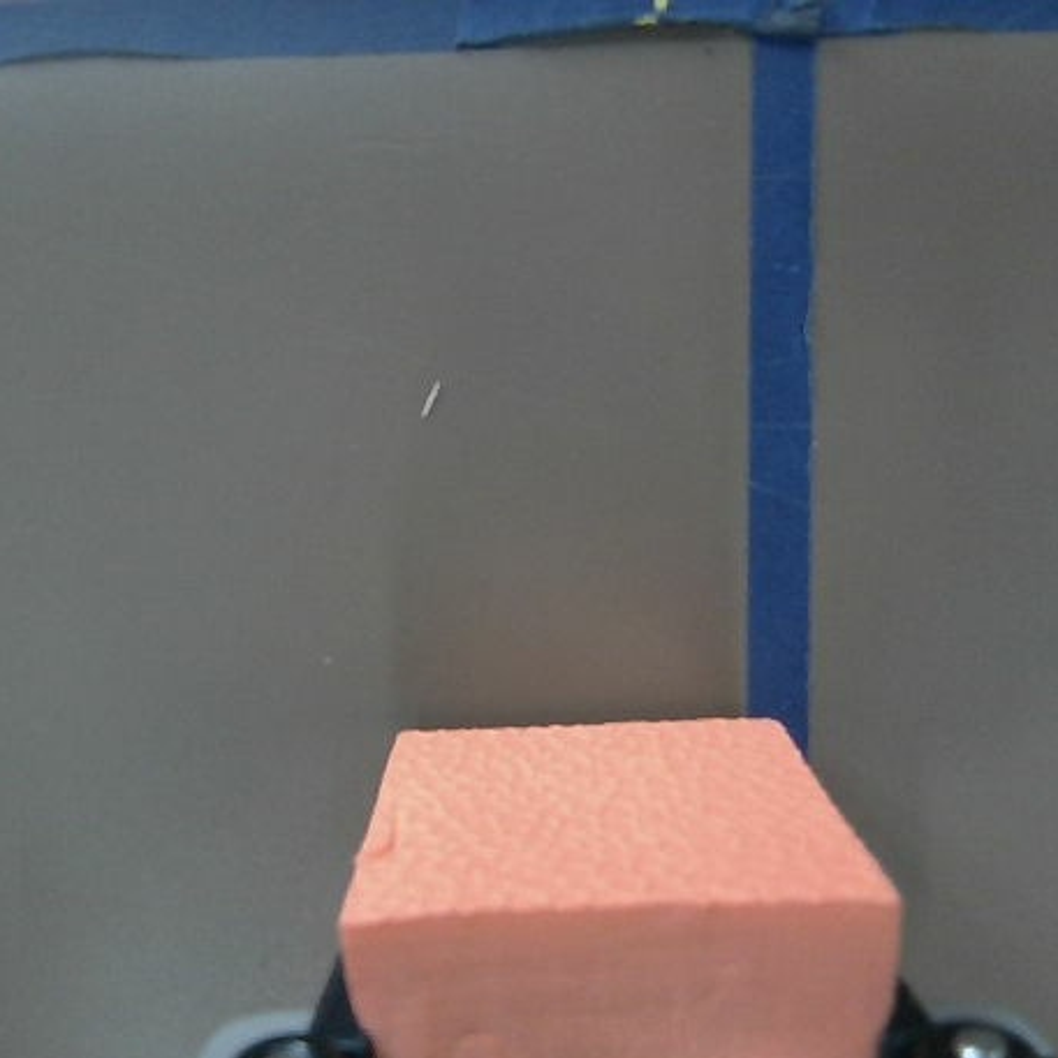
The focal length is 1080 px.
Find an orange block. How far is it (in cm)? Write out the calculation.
Pixel: (633, 915)
Opposite edges: (341, 915), (899, 915)
Size in pixels = 899 − 341 = 558 px
Physical size ≈ 6.2 cm
Depth = focal length × physical size / size in pixels = 1080 × 6.2 / 558 = 12.0 cm
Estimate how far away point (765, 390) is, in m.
0.171
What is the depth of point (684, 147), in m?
0.169
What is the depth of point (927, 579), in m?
0.174
